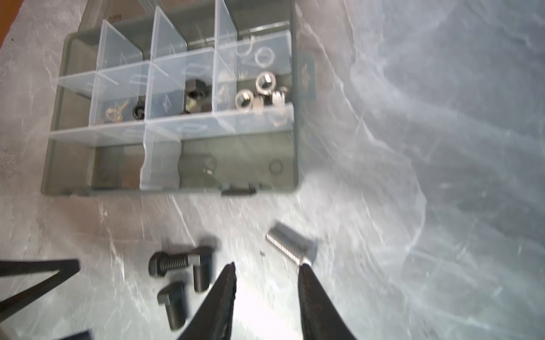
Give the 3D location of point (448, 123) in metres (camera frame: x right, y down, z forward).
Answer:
(0.173, -0.037, 0.181)

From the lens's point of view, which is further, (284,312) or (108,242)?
(108,242)

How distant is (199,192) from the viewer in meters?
0.207

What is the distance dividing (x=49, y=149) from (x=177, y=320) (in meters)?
0.239

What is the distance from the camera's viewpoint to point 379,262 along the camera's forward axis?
0.583 feet

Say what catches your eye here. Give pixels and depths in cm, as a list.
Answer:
- containers [176, 129]: 20.4 cm
- silver screw [290, 247]: 18.3 cm
- brass wing nut [116, 113]: 23.4 cm

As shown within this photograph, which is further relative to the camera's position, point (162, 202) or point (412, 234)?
point (162, 202)

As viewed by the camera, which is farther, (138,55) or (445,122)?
(138,55)

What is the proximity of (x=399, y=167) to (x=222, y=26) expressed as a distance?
0.730ft

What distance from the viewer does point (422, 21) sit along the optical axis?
0.199 meters

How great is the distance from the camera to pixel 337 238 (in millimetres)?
189

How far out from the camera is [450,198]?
6.78 inches

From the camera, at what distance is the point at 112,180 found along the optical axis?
25.9 cm

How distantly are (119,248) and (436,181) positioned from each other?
36.2 centimetres

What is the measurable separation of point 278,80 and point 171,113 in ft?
0.429

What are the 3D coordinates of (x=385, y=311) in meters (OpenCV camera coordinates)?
(0.107, 0.124, 0.172)

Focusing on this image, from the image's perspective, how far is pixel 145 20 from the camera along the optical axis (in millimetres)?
226

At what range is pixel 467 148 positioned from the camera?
0.573 feet
